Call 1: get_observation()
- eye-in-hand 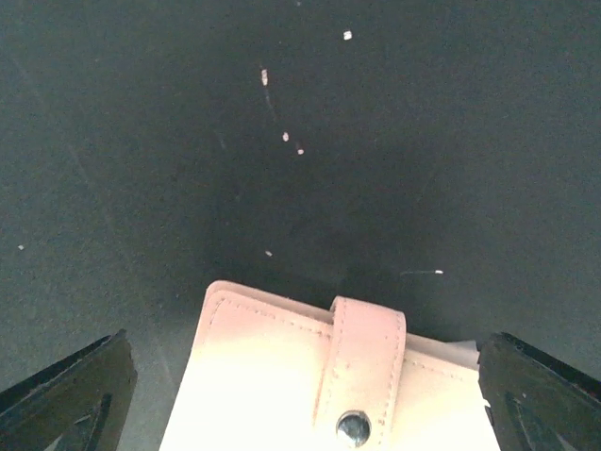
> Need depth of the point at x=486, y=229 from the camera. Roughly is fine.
Around 0.12 metres.
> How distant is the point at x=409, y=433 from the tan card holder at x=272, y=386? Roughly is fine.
Around 0.04 metres.
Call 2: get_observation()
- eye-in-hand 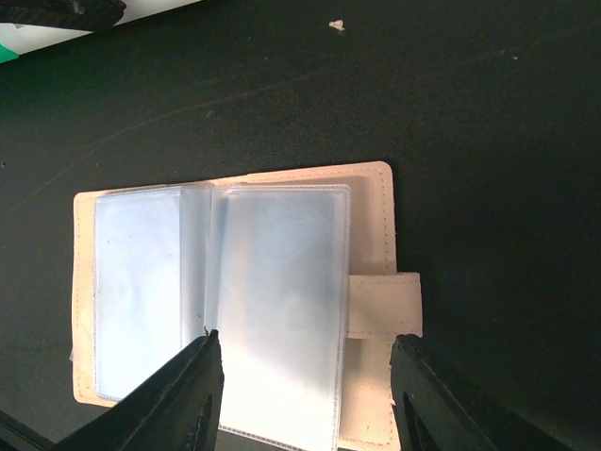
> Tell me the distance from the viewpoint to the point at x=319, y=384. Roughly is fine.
Around 0.13 metres.
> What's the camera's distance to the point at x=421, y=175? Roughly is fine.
Around 0.13 metres.
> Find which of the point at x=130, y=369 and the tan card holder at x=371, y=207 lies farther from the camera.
The point at x=130, y=369.
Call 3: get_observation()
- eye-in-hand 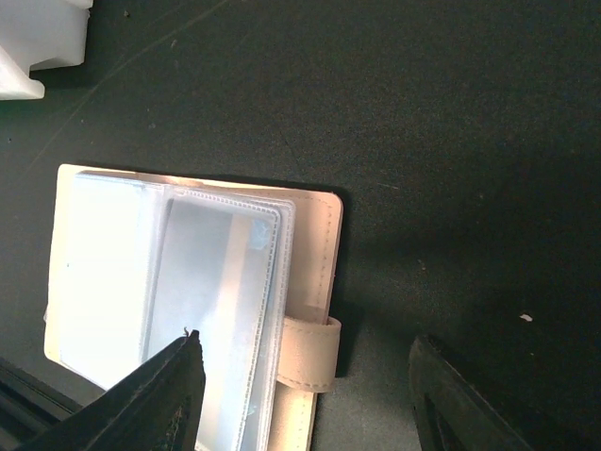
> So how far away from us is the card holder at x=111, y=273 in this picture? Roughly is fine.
Around 0.17 metres.
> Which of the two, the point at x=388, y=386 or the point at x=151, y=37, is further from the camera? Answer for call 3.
The point at x=151, y=37.
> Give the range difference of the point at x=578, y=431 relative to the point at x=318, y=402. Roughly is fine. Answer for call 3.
Around -0.03 metres.
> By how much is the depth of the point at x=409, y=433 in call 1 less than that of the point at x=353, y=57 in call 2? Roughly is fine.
0.04 metres.
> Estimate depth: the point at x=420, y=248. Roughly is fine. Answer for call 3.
Around 0.11 metres.
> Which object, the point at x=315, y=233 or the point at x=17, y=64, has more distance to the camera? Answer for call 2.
The point at x=17, y=64.
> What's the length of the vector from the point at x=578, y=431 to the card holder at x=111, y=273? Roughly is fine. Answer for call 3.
Around 0.18 metres.
